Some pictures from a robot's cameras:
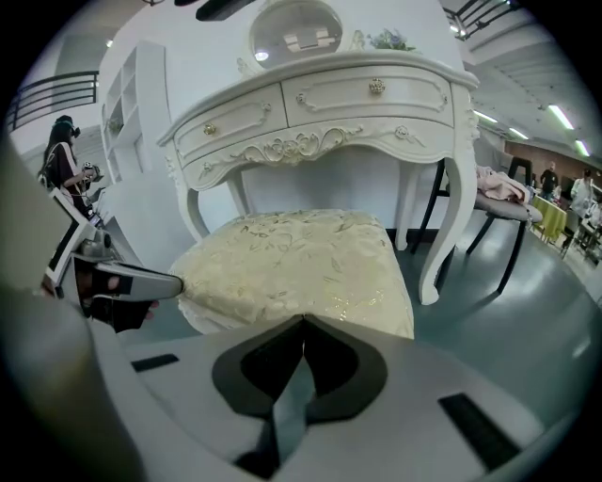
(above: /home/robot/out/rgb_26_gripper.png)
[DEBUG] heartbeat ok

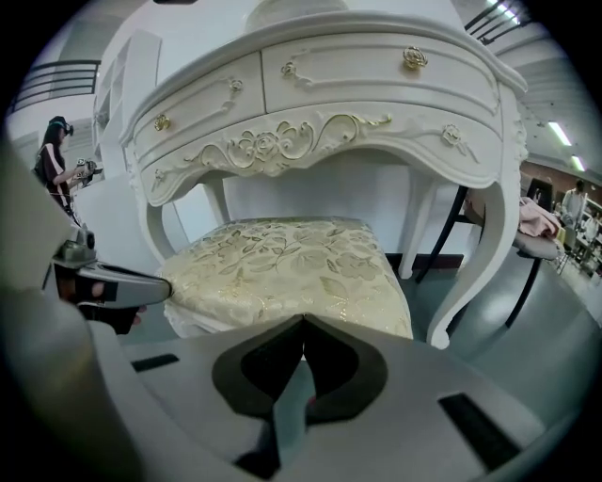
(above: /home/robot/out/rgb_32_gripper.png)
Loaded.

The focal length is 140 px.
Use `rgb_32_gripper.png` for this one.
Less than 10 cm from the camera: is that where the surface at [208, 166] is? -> No.
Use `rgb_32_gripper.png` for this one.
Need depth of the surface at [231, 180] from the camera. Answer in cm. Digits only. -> 62.7
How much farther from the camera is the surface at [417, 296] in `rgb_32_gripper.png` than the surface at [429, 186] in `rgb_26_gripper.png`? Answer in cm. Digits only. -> 11.6
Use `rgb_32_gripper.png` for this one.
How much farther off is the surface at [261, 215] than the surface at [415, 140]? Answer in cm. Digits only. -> 59.1
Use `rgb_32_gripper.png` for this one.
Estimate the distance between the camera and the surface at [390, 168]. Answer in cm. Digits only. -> 49.3
